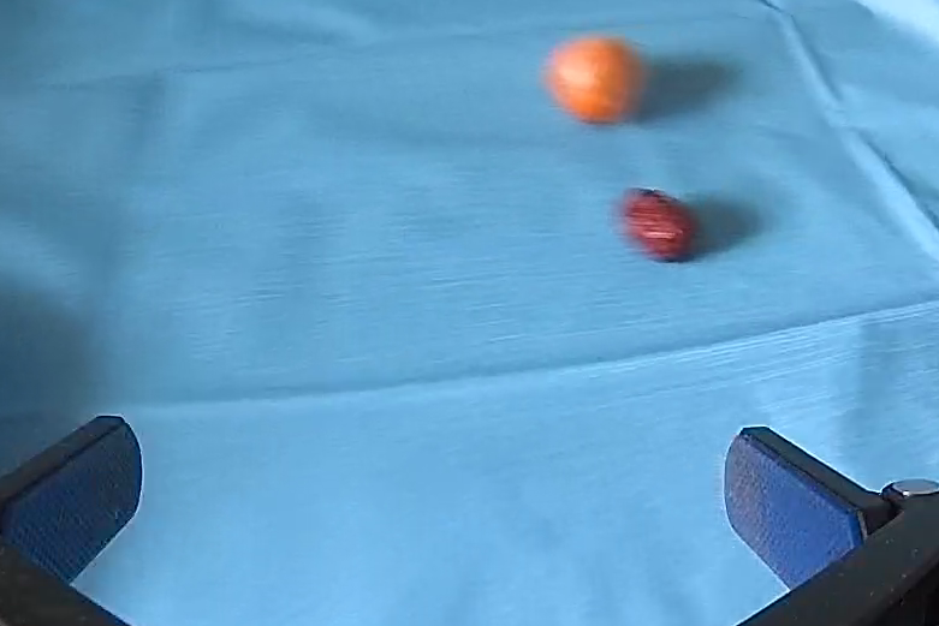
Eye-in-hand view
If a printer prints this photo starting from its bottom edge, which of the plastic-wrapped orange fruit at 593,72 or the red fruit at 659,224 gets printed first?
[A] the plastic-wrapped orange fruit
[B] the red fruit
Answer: B
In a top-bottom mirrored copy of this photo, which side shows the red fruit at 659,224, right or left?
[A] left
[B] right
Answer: B
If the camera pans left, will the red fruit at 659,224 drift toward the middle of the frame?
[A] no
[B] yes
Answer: A
